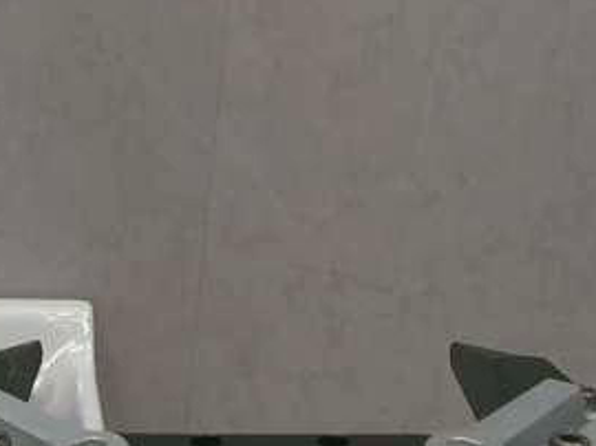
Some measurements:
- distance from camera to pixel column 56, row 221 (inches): 23.0
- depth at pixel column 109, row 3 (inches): 21.6
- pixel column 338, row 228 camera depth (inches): 25.7
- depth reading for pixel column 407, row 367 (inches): 27.9
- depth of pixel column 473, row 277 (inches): 27.5
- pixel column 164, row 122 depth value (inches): 23.1
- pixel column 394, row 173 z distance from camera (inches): 25.6
